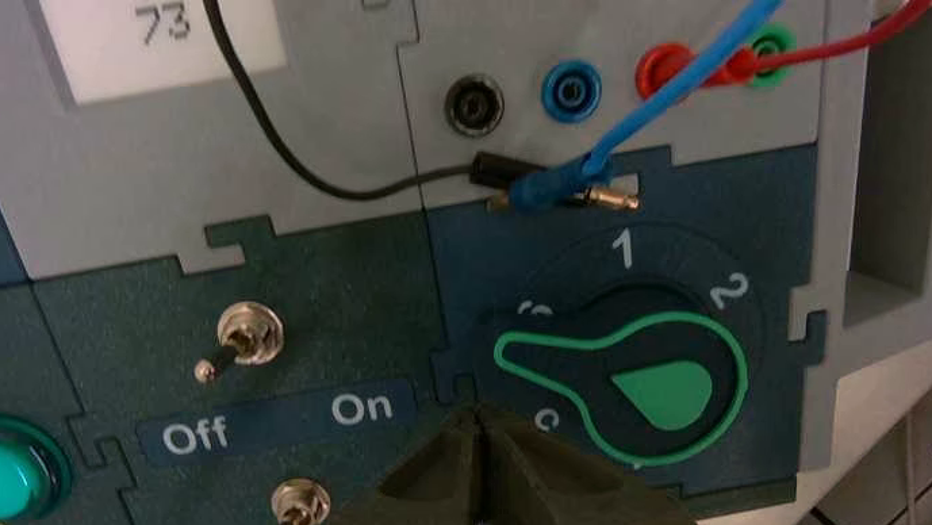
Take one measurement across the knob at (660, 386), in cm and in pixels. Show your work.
Physical span ≈ 4.9 cm
Endpoints: (567, 316), (723, 433)
Span in pixels = √((723 − 567)² + (433 − 316)²) = 195 px
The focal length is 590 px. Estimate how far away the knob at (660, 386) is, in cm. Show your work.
Distance = focal length × physical span / span in pixels = 590 × 4.9 / 195 = 14.8 cm
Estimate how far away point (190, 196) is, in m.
0.140
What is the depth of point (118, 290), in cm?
14.6
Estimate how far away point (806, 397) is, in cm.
17.1
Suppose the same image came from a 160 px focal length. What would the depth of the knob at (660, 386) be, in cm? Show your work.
Distance = focal length × physical span / span in pixels = 160 × 4.9 / 195 = 4.0 cm
